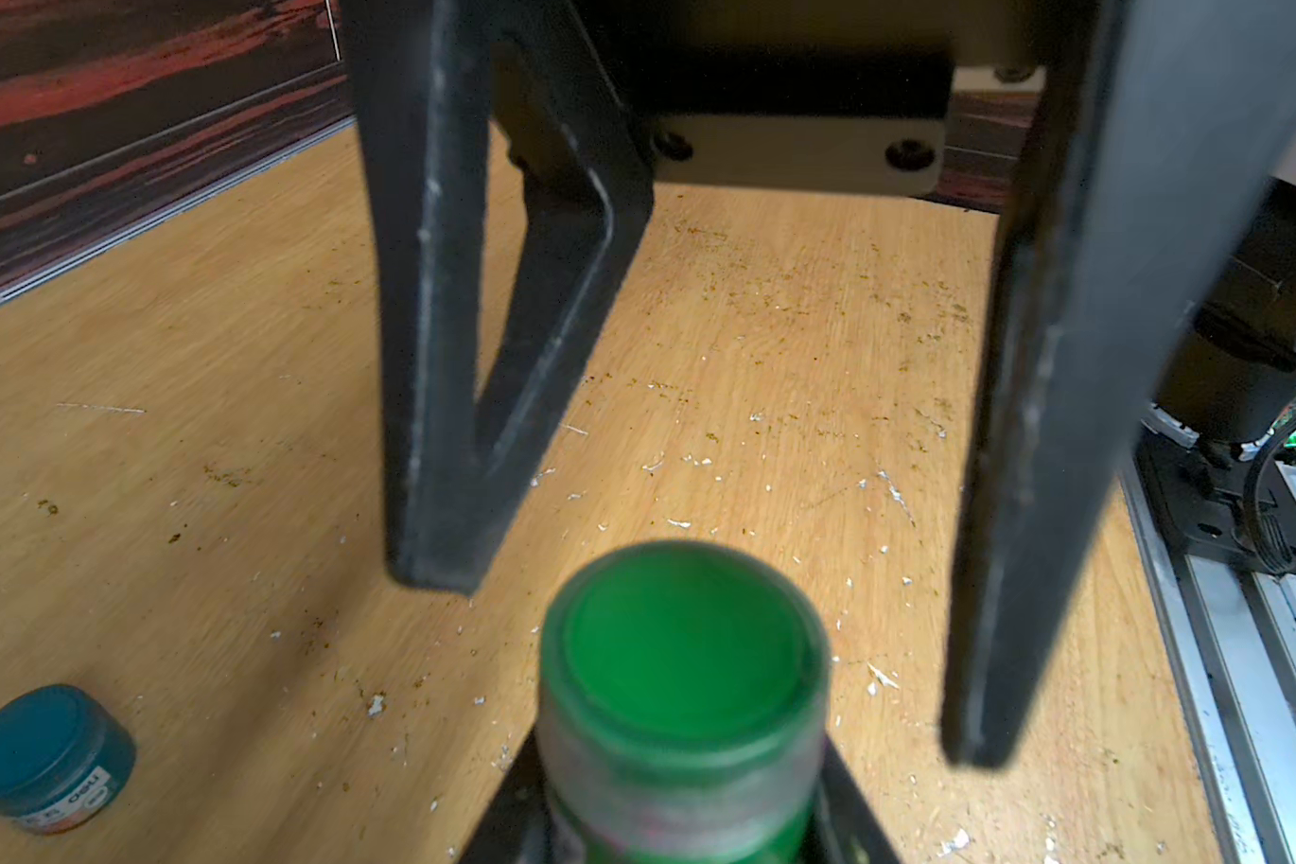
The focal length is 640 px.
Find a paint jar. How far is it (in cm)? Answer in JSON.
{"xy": [682, 642], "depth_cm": 6.8}
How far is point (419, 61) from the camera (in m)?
0.069
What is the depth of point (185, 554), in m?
0.288
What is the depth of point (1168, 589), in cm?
31.1
